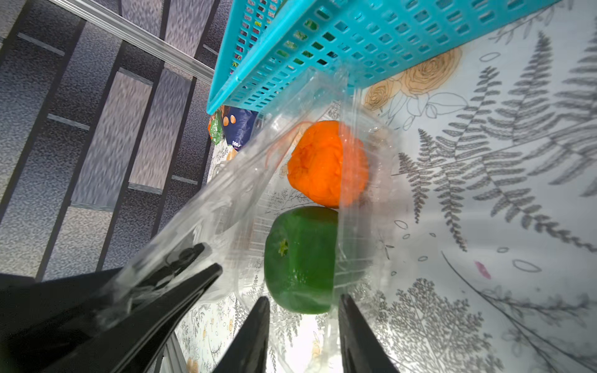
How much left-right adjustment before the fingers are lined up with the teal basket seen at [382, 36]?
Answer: 50 mm right.
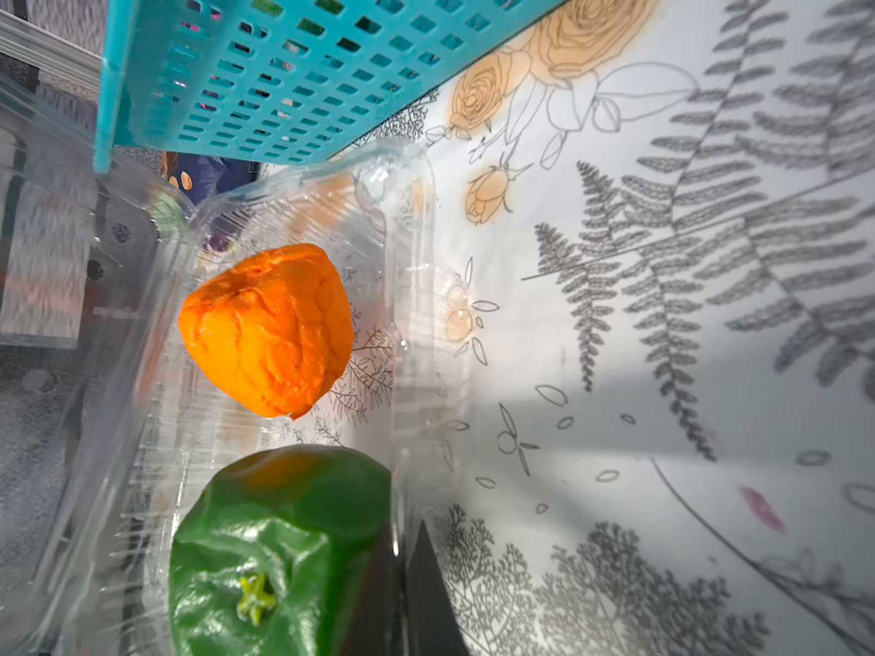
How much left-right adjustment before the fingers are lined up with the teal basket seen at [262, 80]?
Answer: 56 mm left.
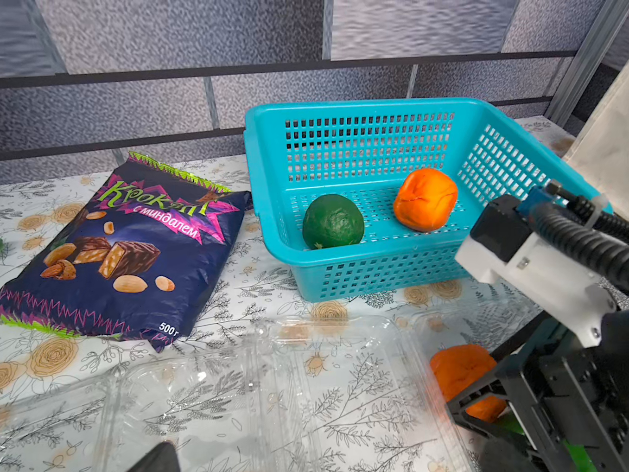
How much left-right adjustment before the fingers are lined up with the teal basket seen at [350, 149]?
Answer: 35 mm right.
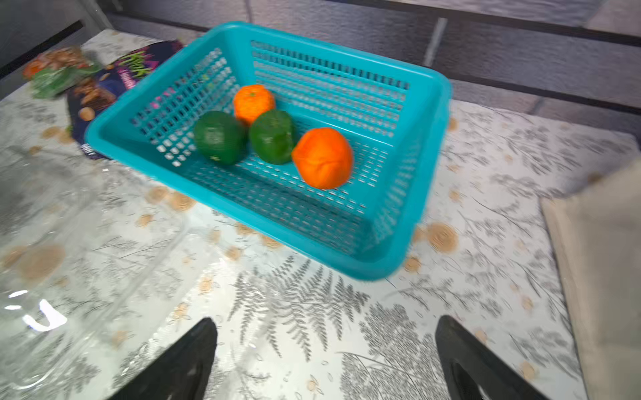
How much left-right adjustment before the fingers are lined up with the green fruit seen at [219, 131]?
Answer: 137 mm left.
